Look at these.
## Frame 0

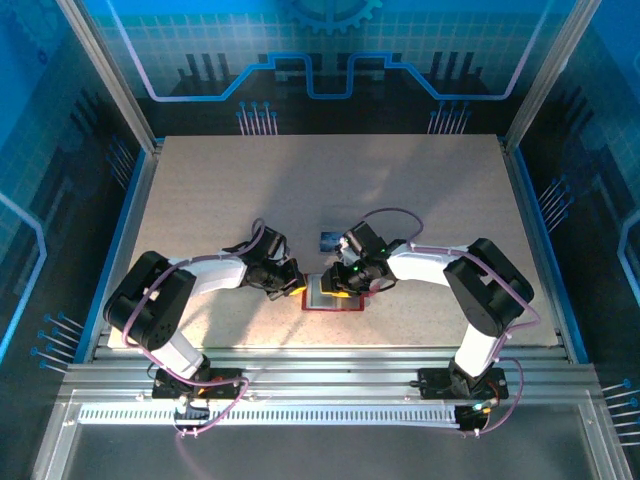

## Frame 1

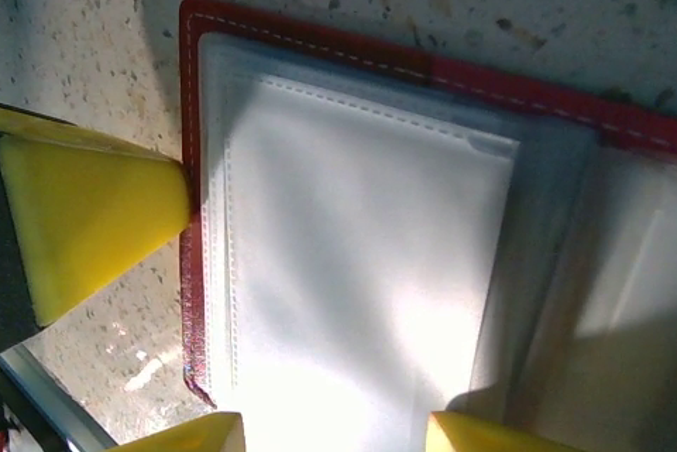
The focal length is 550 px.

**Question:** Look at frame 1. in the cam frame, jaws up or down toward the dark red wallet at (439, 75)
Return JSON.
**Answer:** {"estimate": "up"}

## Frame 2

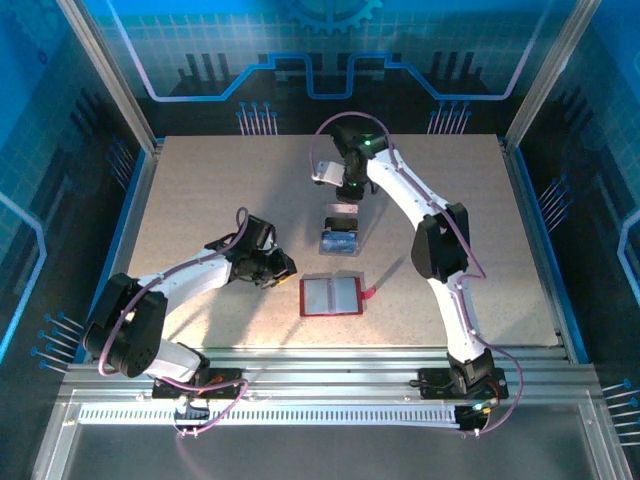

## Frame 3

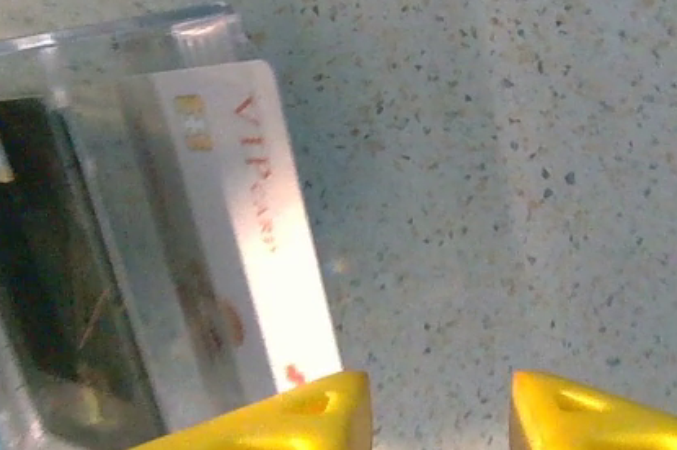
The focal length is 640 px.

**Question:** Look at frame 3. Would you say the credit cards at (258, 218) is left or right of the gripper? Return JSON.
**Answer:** {"estimate": "left"}

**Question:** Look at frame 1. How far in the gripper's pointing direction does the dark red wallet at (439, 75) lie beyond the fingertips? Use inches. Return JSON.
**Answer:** {"estimate_in": 0.6}

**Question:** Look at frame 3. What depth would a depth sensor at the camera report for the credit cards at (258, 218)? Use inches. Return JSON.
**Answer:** {"estimate_in": 4.9}

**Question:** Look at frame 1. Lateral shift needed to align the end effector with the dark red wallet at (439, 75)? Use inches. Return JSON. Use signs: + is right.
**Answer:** {"right_in": 0.6}

